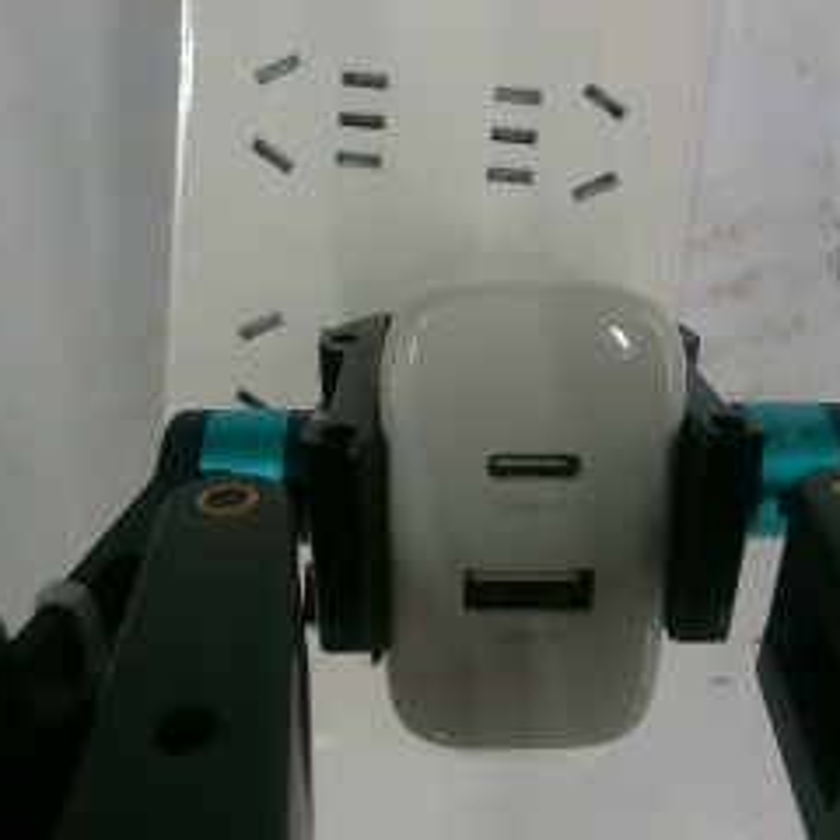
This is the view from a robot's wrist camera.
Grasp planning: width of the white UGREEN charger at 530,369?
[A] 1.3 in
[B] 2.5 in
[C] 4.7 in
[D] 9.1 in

A

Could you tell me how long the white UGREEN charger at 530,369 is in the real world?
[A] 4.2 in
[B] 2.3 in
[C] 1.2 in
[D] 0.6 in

B

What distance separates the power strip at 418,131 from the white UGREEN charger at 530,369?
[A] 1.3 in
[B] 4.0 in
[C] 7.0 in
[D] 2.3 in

D

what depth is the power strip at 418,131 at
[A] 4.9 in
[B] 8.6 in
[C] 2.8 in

A

